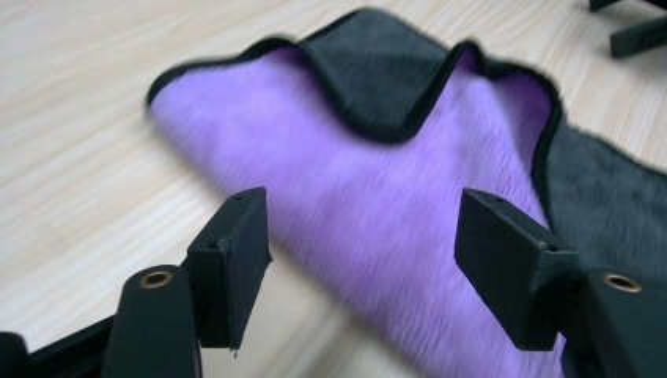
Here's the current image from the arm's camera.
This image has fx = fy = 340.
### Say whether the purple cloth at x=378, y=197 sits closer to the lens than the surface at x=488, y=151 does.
yes

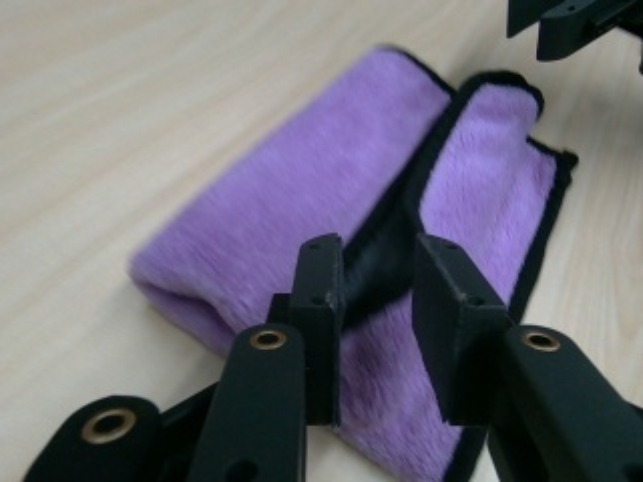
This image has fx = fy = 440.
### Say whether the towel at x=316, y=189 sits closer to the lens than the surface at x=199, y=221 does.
no

